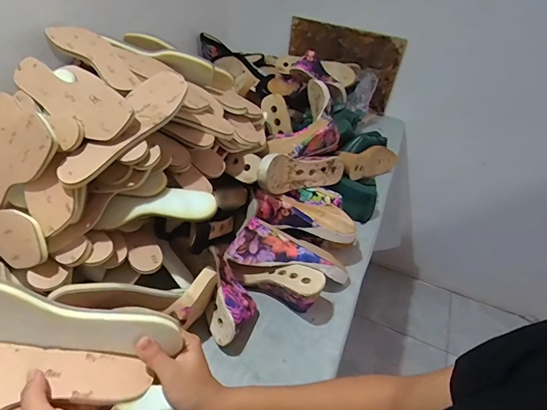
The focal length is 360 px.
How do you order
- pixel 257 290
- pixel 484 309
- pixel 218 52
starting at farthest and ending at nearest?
pixel 484 309 > pixel 218 52 > pixel 257 290

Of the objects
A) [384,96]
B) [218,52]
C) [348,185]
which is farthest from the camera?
[384,96]

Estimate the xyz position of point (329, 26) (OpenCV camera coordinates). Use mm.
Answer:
(188, -599, 1225)

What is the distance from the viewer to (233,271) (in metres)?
0.724

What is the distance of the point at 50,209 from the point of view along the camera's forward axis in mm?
525

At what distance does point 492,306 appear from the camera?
1673mm

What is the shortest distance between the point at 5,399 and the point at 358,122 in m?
1.103

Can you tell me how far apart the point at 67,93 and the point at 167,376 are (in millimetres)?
442

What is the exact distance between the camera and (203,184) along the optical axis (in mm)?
658

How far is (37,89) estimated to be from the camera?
574 mm

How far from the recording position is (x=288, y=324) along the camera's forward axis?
0.690 metres

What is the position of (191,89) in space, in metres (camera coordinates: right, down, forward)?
(-0.152, -0.214, 0.675)

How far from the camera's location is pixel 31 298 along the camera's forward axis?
13.10 inches

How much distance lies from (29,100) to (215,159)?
0.312 metres

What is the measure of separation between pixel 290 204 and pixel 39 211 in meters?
0.442

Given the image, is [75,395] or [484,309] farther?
[484,309]

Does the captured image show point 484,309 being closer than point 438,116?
No

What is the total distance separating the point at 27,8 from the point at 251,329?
2.395 feet

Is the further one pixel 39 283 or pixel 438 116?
pixel 438 116

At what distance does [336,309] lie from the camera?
2.341 ft

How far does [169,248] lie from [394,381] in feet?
1.576

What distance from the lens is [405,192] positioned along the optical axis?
59.21 inches

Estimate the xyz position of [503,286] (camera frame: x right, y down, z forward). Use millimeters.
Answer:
(1082, 381, 1715)
